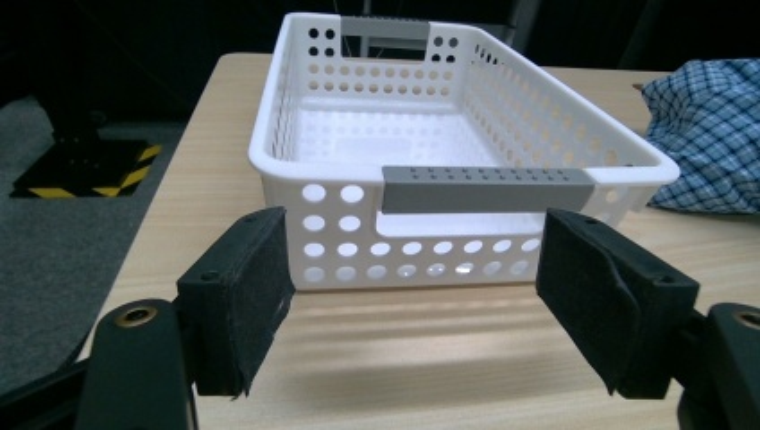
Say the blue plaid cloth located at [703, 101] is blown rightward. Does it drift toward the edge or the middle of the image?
The edge.
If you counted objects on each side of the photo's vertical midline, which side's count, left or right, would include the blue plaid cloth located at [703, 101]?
Right.
